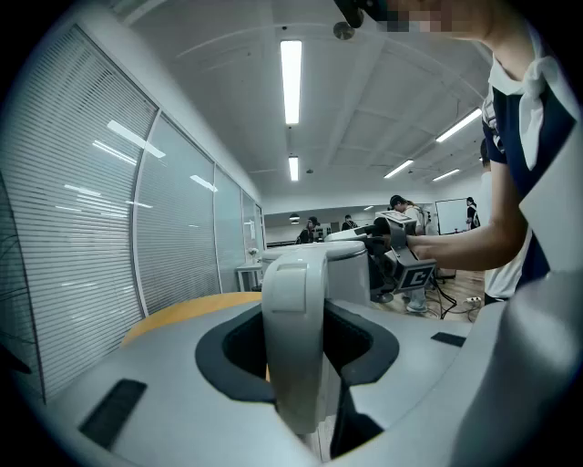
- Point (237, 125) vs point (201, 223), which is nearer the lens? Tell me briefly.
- Point (201, 223).
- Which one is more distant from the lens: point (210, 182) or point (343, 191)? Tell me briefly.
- Point (343, 191) is farther.
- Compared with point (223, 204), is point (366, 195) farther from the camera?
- yes
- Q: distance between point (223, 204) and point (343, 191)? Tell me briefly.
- Just about 380 cm.
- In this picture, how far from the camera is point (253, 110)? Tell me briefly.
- It's 175 cm away.
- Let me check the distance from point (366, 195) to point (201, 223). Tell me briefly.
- It comes to 477 cm.
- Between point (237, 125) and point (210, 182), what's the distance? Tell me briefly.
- It comes to 138 cm.
